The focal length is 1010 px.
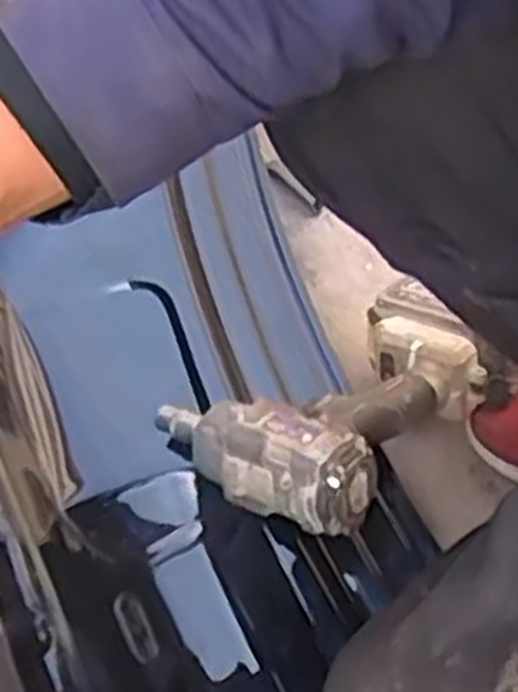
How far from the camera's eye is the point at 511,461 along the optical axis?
0.754 m

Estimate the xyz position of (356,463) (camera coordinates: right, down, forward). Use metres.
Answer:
(0.061, 0.073, 0.632)

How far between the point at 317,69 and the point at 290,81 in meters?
0.012

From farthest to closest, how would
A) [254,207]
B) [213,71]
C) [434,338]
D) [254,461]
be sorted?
[254,207] > [434,338] > [254,461] > [213,71]

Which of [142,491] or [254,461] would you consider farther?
[142,491]

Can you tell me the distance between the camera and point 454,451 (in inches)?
31.07

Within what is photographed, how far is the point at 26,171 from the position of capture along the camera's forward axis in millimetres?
363

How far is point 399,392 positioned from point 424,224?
0.232 m

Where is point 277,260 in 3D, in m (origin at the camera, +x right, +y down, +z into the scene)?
(0.016, -0.071, 0.842)

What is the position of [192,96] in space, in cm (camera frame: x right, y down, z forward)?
(-2.4, -9.3, 37.6)

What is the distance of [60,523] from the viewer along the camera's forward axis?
0.722 meters

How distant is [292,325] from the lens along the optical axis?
2.809 feet

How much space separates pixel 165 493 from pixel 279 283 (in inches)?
8.05

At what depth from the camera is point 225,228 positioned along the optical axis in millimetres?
808

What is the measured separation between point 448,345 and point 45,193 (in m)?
0.421

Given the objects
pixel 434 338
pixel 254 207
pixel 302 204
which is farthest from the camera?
pixel 302 204

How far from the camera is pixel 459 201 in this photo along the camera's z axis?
478 millimetres

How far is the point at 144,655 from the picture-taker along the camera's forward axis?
68.0 centimetres

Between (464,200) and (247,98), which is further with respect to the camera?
(464,200)

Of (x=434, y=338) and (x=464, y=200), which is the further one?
(x=434, y=338)

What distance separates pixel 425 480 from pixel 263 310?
0.629 feet

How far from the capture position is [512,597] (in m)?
0.486

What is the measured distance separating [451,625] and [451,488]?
29.4 centimetres
